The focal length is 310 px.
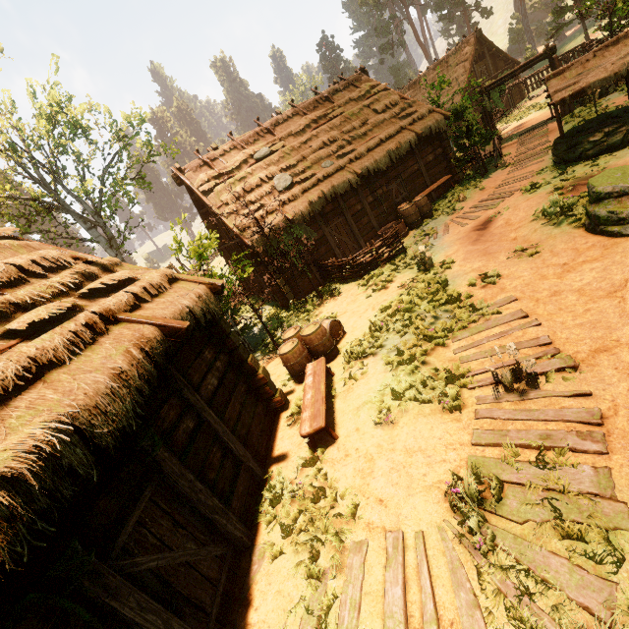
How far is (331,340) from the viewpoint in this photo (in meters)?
8.40

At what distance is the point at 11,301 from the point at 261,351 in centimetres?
836

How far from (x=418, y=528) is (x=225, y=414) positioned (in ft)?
12.1

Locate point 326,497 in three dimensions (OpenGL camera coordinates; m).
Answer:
(0.19, -2.85, -4.89)

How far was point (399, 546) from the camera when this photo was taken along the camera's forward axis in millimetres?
3855

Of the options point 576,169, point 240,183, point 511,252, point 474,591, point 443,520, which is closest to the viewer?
point 474,591

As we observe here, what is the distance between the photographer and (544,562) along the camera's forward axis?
10.1ft

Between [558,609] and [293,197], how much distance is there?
14143 mm

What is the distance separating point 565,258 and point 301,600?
26.6ft

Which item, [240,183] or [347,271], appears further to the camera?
[240,183]

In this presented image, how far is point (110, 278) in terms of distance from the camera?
544 centimetres

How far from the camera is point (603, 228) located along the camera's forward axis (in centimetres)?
672

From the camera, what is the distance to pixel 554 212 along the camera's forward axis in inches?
324

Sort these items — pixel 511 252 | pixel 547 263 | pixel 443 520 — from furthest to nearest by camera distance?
1. pixel 511 252
2. pixel 547 263
3. pixel 443 520

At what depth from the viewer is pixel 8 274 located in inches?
195

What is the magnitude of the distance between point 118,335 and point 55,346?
30.7 inches

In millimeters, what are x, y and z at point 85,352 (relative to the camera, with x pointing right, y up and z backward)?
(-2932, -485, -4035)

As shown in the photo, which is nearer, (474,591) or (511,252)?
(474,591)

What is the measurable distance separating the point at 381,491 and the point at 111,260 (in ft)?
21.6

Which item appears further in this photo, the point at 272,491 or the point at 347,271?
the point at 347,271

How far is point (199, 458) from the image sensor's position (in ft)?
15.9

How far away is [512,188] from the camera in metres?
12.5

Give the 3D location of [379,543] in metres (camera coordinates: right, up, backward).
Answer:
(0.84, -2.96, -4.05)
